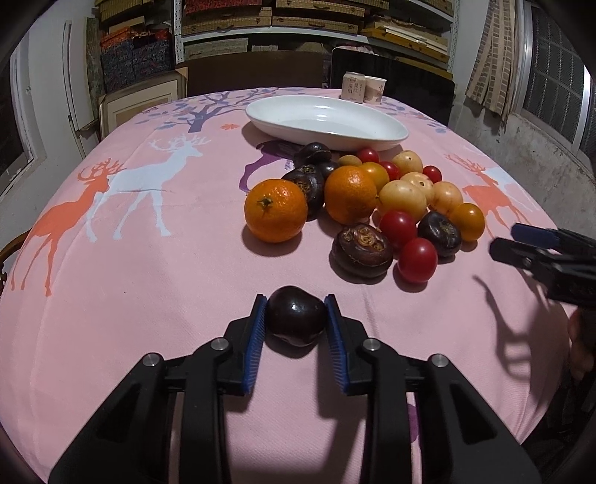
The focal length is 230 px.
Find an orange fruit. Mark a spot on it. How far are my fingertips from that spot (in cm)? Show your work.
Where the fingertips would meet: at (294, 305), depth: about 13.1 cm
Orange fruit: at (276, 209), depth: about 14.3 cm
Ahead = object depth - fingertip depth = 14.3 - 13.1 = 1.2 cm
Right of the fingertips: about -1.1 cm
Down from the fingertips: about -5.8 cm
Distance = sqrt(ahead^2 + right^2 + down^2) = sqrt(1.2^2 + (-1.1)^2 + (-5.8)^2) = 6.0 cm
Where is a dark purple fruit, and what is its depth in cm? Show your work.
Position in the image: (294, 315)
Opposite edges: (267, 301), (322, 331)
Apparent span = sqrt((322 - 267)^2 + (331 - 301)^2) = 63 px
Real span: about 3.0 cm
Distance from the camera = focal length * real span / apparent span = 230 * 3.0 / 63 = 11.0 cm
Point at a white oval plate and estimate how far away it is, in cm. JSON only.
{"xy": [342, 125], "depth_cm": 35.4}
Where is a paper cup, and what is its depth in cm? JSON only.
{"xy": [375, 84], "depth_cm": 49.8}
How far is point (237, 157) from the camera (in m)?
0.259
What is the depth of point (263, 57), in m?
1.001
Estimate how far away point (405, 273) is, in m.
0.138
